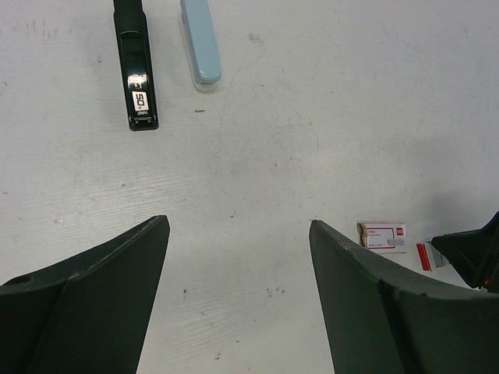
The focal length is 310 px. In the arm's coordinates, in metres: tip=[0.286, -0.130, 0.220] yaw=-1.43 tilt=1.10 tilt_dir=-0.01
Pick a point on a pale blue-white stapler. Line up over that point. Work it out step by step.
Pale blue-white stapler: pixel (196, 25)
Going straight down, the gripper lands at: (193, 239)
Offset right in the image ~ -0.012 m
Offset up in the image ~ 0.230 m
Image right, in the arm's axes = (cos(yaw), sin(yaw)) = (cos(-1.43), sin(-1.43)) = (0.140, -0.990)
Image up, in the arm's axes = (-sin(yaw), cos(yaw)) = (0.990, 0.140)
Move = offset right * image right + offset up * image up = -0.012 * (0.140, -0.990) + 0.230 * (0.990, 0.140) = (0.226, 0.044) m
Target = tip + move = (0.286, -0.130) + (0.226, 0.044) = (0.512, -0.086) m
Distance to move = sqrt(0.226**2 + 0.044**2) = 0.230 m
Lined up already (within 0.02 m)? 0.230 >= 0.02, so no
